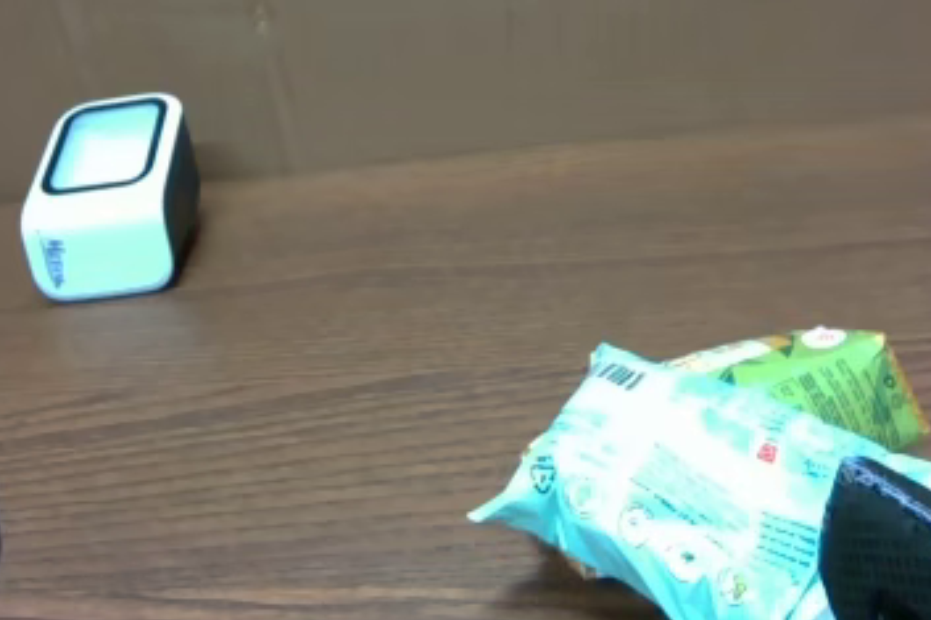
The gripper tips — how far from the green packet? 0.248 m
